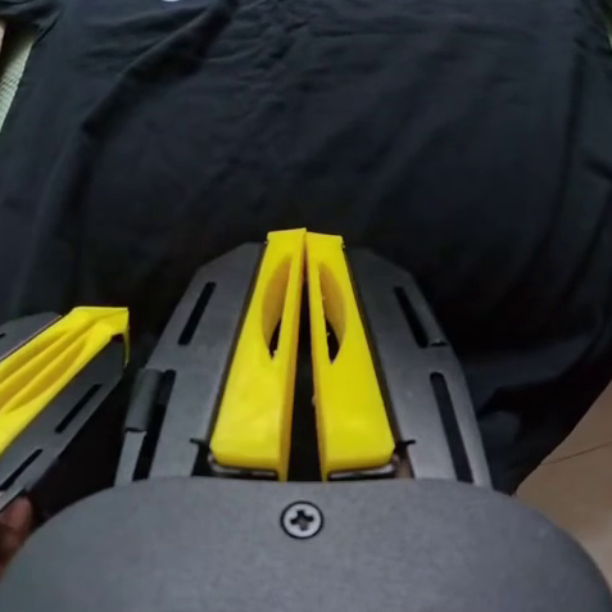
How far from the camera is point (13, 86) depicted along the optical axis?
0.238m

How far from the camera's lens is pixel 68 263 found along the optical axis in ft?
0.662

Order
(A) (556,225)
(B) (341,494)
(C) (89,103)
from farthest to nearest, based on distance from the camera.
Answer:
1. (C) (89,103)
2. (A) (556,225)
3. (B) (341,494)

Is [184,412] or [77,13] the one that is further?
[77,13]

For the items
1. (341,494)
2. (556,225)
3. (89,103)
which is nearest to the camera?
(341,494)

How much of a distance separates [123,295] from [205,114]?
13.4 centimetres

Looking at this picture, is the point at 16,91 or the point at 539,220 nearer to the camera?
the point at 539,220

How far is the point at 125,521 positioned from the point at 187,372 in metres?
0.034

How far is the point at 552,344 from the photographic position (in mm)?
196

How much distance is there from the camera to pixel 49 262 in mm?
195

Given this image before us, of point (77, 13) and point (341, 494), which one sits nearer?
point (341, 494)

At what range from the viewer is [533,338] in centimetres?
19.8

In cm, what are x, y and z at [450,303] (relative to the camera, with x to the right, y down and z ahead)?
(8.5, 0.0, 20.0)

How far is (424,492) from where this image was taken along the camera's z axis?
52 mm

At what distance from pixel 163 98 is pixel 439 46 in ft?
0.698

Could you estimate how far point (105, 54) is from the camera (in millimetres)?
234

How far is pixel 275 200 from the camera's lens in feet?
0.670

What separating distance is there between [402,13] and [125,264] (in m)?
0.282

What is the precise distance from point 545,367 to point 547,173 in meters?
0.124

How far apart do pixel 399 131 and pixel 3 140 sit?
34.3cm

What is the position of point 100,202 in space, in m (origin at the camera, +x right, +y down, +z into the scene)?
(-0.138, -0.065, 0.208)

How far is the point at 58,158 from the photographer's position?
0.203 m

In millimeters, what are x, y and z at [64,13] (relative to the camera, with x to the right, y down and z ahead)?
(-259, -291, 238)
